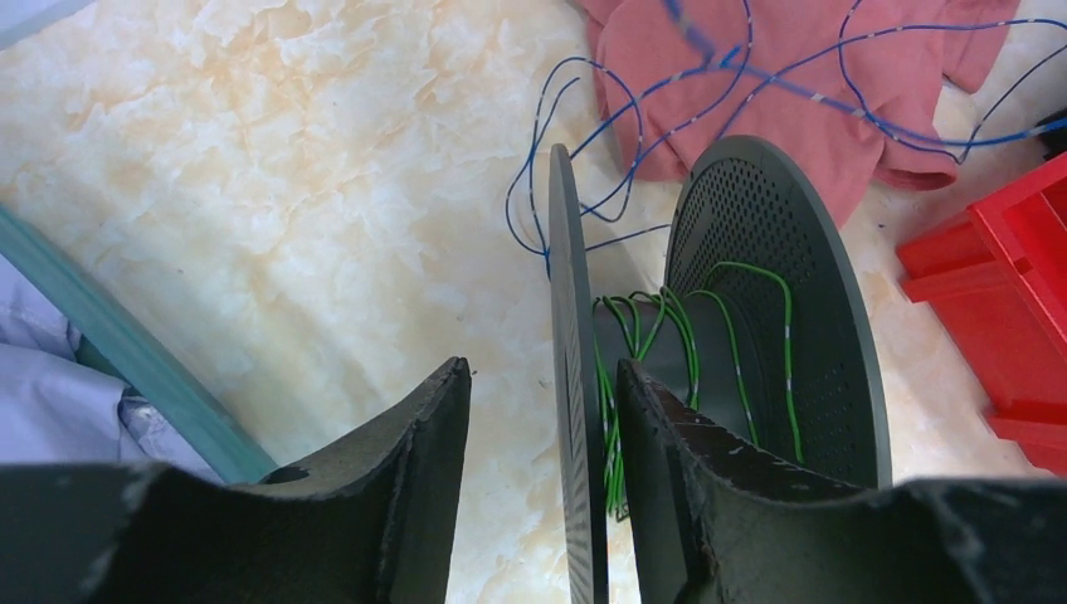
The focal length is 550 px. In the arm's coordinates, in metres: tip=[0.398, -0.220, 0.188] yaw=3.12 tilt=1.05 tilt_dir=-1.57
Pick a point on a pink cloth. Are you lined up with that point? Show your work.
Pink cloth: pixel (899, 63)
Going straight down, the gripper lands at: (551, 389)
Gap right in the picture ≈ 0.182 m
Gap up in the picture ≈ 0.167 m
Picture right, in the arm's axes = (cos(yaw), sin(yaw)) = (cos(3.12), sin(3.12)) = (-1.000, 0.022)
Picture up, in the arm's axes = (-sin(yaw), cos(yaw)) = (-0.022, -1.000)
Move = gap right × picture right + gap up × picture up = 0.182 × (-1.000, 0.022) + 0.167 × (-0.022, -1.000) = (-0.186, -0.163) m
Target = tip + move = (0.398, -0.220) + (-0.186, -0.163) = (0.212, -0.383) m
Distance to move = √((-0.186)² + (-0.163)²) = 0.247 m
Lined up (within 0.02 m)? 0.247 ≥ 0.02, so no
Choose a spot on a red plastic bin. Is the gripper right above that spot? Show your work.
Red plastic bin: pixel (987, 263)
Going straight down, the gripper lands at: (551, 389)
Gap right in the picture ≈ 0.210 m
Gap up in the picture ≈ 0.058 m
Picture right, in the arm's axes = (cos(yaw), sin(yaw)) = (cos(3.12), sin(3.12)) = (-1.000, 0.022)
Picture up, in the arm's axes = (-sin(yaw), cos(yaw)) = (-0.022, -1.000)
Move = gap right × picture right + gap up × picture up = 0.210 × (-1.000, 0.022) + 0.058 × (-0.022, -1.000) = (-0.211, -0.053) m
Target = tip + move = (0.398, -0.220) + (-0.211, -0.053) = (0.187, -0.273) m
Distance to move = √((-0.211)² + (-0.053)²) = 0.218 m
Lined up (within 0.02 m)? 0.218 ≥ 0.02, so no
